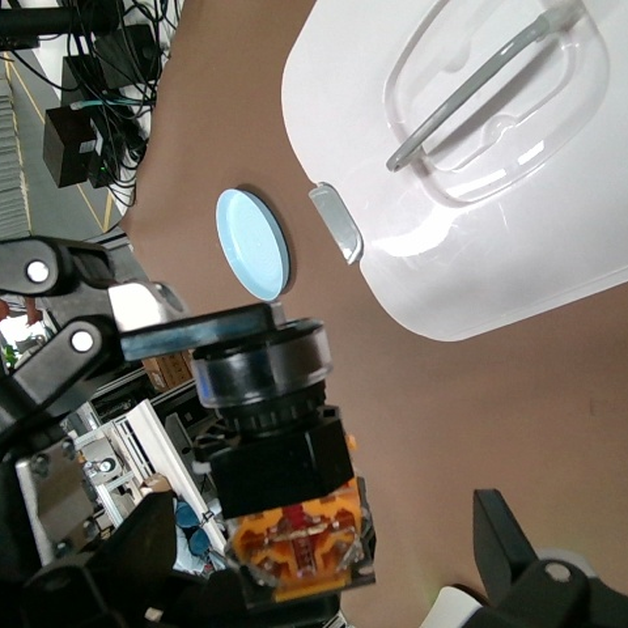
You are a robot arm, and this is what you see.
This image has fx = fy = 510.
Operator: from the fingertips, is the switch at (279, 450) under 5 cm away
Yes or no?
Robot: Yes
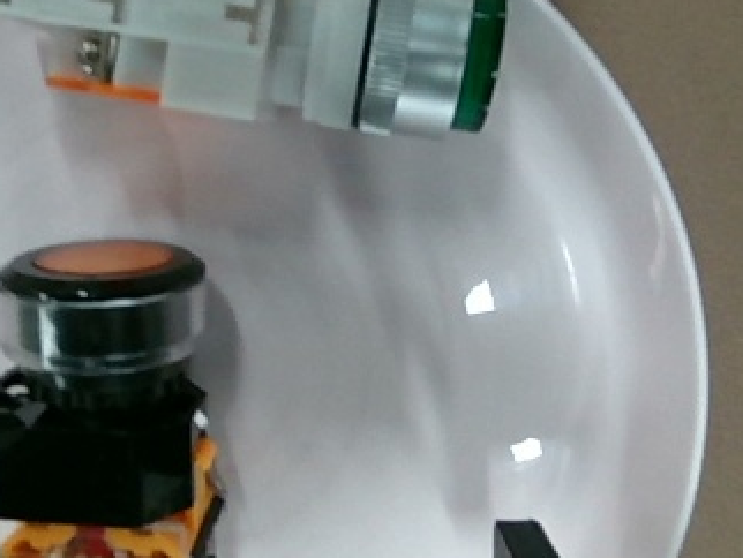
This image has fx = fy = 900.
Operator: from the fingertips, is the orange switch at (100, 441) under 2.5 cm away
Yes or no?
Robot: No
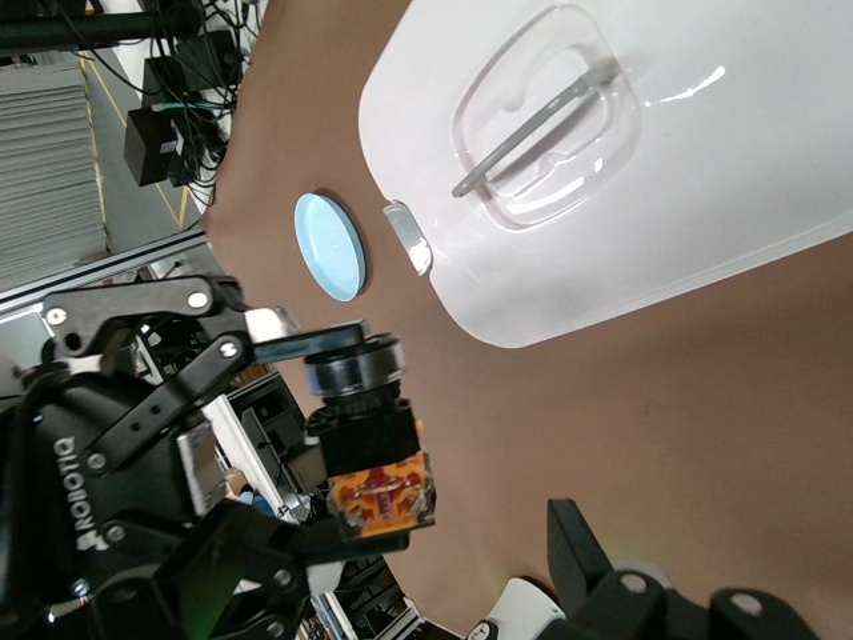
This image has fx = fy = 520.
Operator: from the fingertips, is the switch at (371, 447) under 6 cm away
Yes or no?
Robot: Yes
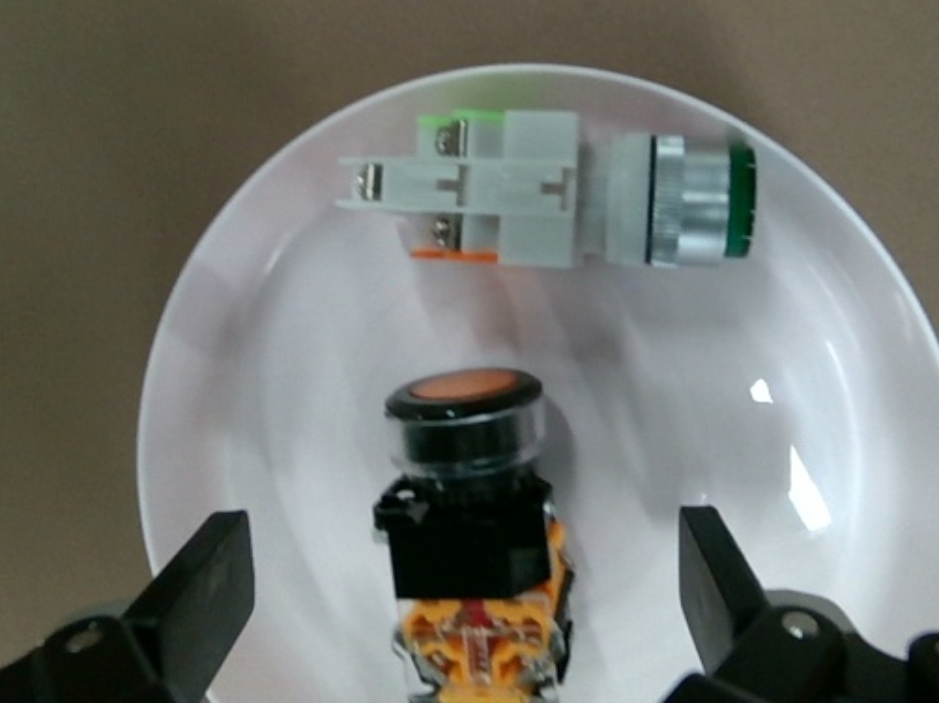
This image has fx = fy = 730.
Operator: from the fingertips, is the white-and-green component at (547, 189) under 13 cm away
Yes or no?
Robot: Yes
